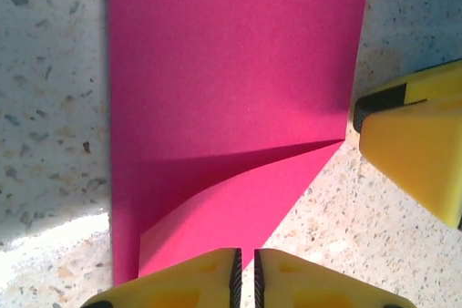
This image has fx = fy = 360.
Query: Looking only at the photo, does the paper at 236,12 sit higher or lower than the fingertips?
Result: higher
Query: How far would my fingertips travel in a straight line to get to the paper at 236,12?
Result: 77 mm
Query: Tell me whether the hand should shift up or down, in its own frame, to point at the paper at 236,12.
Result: up
